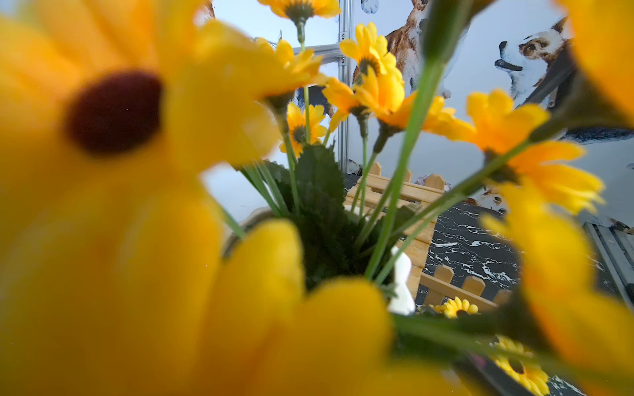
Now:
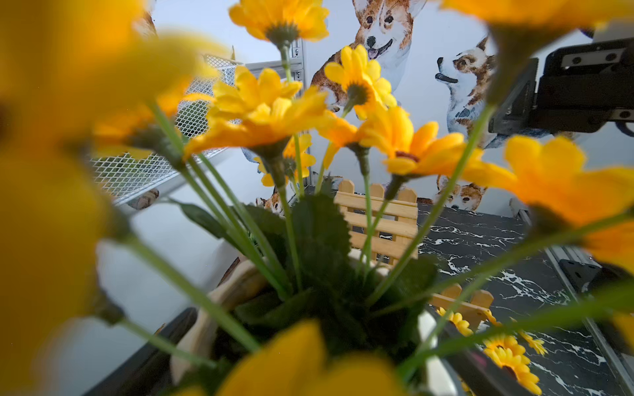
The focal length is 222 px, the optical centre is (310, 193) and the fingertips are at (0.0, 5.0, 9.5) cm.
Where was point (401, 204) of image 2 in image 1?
[427, 190]
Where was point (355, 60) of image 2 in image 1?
[366, 36]
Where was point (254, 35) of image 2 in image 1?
[277, 13]
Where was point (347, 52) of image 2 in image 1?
[360, 28]
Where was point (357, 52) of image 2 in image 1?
[367, 28]
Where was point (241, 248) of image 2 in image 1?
[258, 188]
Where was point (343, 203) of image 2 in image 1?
[368, 183]
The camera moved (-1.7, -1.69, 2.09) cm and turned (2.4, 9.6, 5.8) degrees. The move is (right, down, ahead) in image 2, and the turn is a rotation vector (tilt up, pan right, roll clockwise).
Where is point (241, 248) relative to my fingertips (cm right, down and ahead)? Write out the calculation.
In image 1: (258, 188)
Lens distortion: small, but non-square pixels can throw off triangulation
Depth by eye ≈ 8.2 cm
Right of the camera = (x − centre x) × depth / focal length = (241 − 310) × 8.2 / 222 = -2.5 cm
Down from the camera = (y − centre y) × depth / focal length = (248 − 193) × 8.2 / 222 = 2.0 cm
From the fingertips = (right, down, depth) − fingertips = (-2.5, 2.0, 8.2) − (0.0, 5.0, 9.5) = (-2.5, -3.0, -1.3) cm
Would the fingertips close on that exact spot? no
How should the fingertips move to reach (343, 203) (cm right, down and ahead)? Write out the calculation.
In image 1: (368, 183)
Lens distortion: small, but non-square pixels can throw off triangulation
Depth by eye ≈ 28.0 cm
Right of the camera ≈ 4.2 cm
Down from the camera ≈ 1.1 cm
From the fingertips = (right, down, depth) − fingertips = (4.2, 1.1, 28.0) − (0.0, 5.0, 9.5) = (4.2, -3.9, 18.5) cm
Would the fingertips close on that exact spot? no
